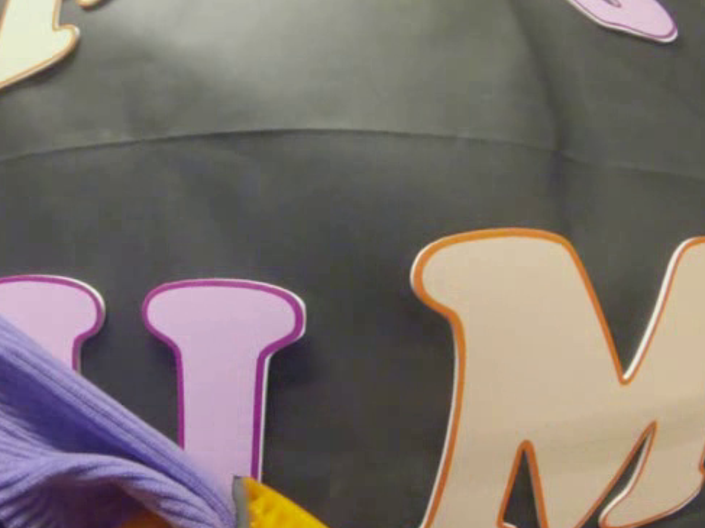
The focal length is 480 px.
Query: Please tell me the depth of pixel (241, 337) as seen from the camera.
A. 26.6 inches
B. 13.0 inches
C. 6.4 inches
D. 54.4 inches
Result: B
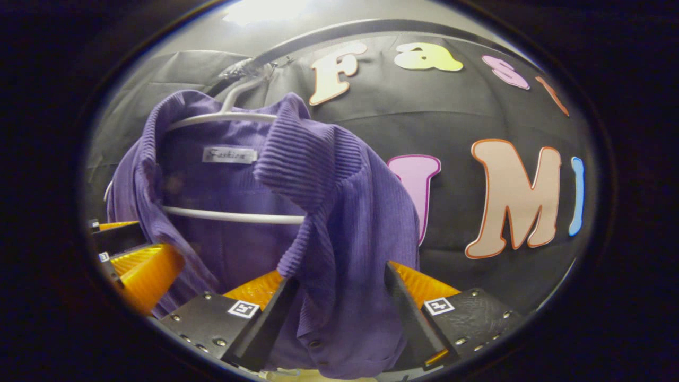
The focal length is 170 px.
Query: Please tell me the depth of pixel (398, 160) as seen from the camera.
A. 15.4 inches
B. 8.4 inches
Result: A
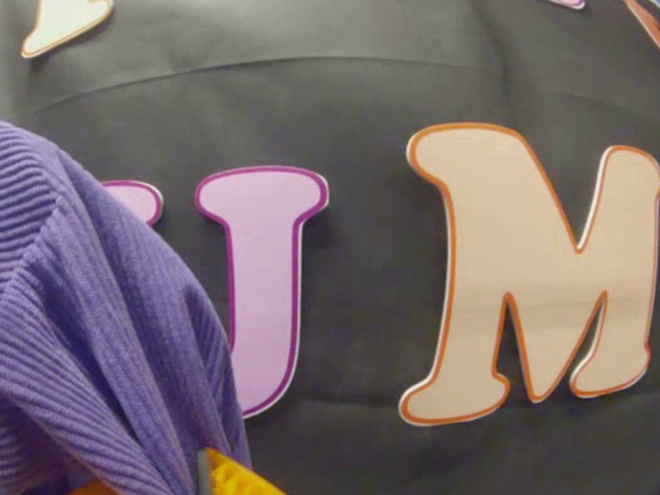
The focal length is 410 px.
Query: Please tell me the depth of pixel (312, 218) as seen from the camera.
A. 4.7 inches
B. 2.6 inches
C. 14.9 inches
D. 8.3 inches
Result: C
